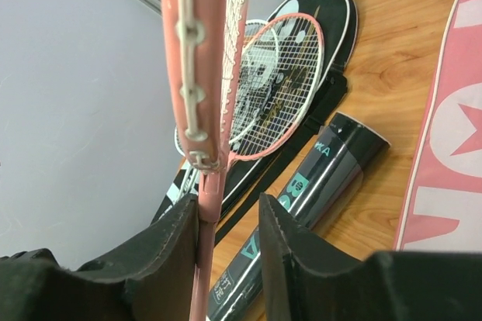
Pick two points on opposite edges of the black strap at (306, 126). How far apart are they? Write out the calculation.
Real size ≈ 23.8 cm
Opposite edges: (243, 216), (342, 76)
Size in pixels = √((342 − 243)² + (216 − 76)²) = 171 px
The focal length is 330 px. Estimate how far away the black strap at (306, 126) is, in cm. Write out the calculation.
Distance = focal length × real size / size in pixels = 330 × 23.8 / 171 = 45.9 cm
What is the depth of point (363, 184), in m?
0.364
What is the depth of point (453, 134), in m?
0.302
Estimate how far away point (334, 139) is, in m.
0.330
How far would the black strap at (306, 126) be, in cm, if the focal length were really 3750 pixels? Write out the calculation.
Distance = focal length × real size / size in pixels = 3750 × 23.8 / 171 = 521.9 cm
